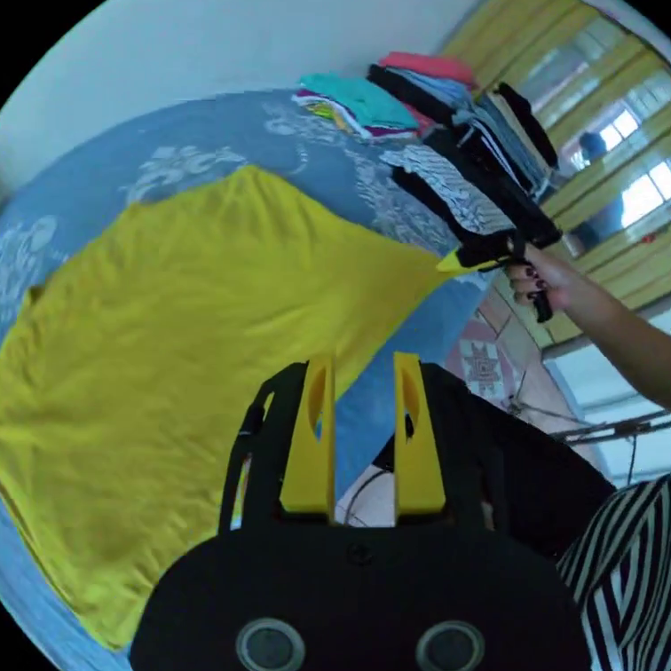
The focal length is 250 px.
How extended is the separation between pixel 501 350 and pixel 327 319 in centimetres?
192.9

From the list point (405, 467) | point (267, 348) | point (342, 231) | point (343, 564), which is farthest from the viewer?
point (342, 231)

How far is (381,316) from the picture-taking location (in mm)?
409

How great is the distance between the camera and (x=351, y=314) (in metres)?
0.390

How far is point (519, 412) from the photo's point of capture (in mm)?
1517

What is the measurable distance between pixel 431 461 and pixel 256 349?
29.1 centimetres

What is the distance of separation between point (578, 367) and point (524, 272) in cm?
242.3

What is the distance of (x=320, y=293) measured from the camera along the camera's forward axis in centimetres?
38.8

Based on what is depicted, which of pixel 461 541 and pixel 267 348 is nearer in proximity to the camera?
pixel 461 541

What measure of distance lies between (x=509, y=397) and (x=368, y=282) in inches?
70.60

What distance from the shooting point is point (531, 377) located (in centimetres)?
177.2

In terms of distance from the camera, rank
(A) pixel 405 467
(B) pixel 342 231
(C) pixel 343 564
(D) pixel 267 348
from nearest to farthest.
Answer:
1. (C) pixel 343 564
2. (A) pixel 405 467
3. (D) pixel 267 348
4. (B) pixel 342 231

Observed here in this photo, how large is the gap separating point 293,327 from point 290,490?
30.0 cm

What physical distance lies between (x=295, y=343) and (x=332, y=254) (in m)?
0.178

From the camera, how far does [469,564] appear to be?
3.5 cm

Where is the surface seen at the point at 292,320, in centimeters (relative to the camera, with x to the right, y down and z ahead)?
(-6.2, -2.2, 35.6)

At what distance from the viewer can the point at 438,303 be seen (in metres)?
0.490

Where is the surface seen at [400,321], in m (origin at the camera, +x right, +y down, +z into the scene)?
(0.114, -0.026, 0.427)

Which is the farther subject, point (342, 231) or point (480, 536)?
point (342, 231)

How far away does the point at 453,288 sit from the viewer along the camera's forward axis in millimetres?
527

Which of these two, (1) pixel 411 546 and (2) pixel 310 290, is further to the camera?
(2) pixel 310 290

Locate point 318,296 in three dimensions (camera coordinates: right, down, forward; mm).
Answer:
(-27, -61, 384)

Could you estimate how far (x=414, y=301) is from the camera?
0.453 metres
